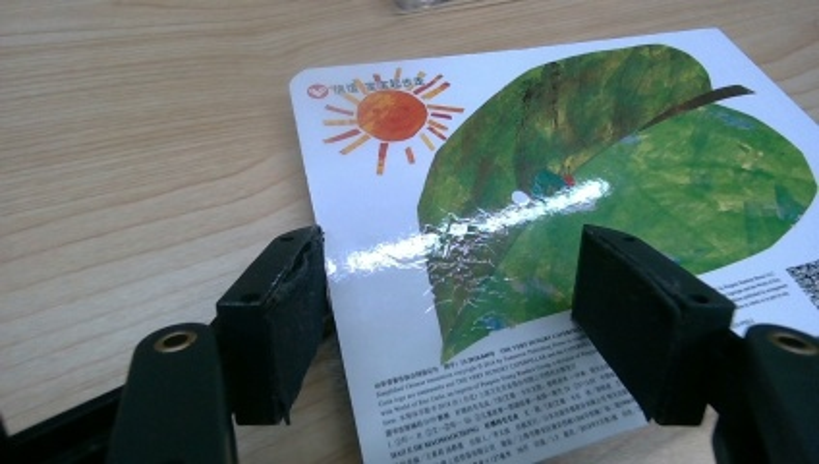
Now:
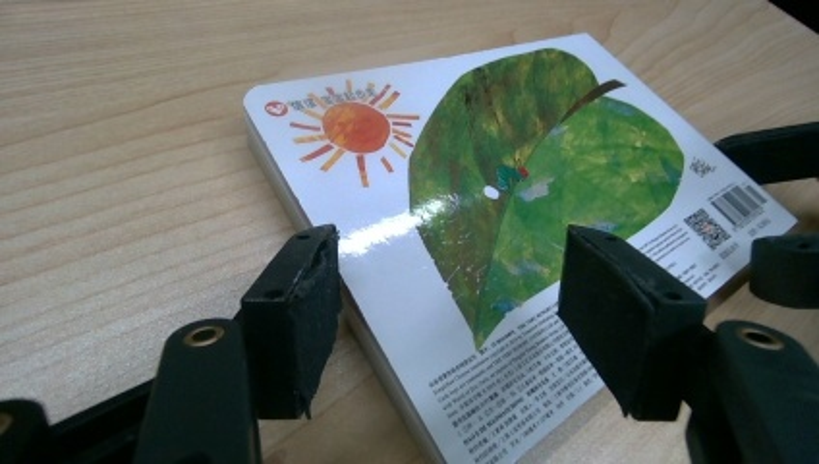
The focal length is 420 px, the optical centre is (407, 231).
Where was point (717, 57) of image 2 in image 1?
out of view
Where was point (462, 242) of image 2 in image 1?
moved
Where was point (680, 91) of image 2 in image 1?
out of view
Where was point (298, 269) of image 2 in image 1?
on the gripper
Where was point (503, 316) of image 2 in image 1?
moved
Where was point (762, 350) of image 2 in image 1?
on the gripper
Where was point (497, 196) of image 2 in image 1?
moved
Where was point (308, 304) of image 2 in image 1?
on the gripper
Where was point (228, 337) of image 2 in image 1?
on the gripper
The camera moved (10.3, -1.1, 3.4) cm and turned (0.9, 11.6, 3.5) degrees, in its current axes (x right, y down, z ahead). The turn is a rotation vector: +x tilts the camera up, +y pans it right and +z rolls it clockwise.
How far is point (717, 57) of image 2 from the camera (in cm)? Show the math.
Match in image 1: out of view, so can't triangulate
Depth ≈ 28.4 cm
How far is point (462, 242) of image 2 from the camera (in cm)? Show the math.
Match in image 1: it moved, so can't triangulate
Depth ≈ 11.2 cm
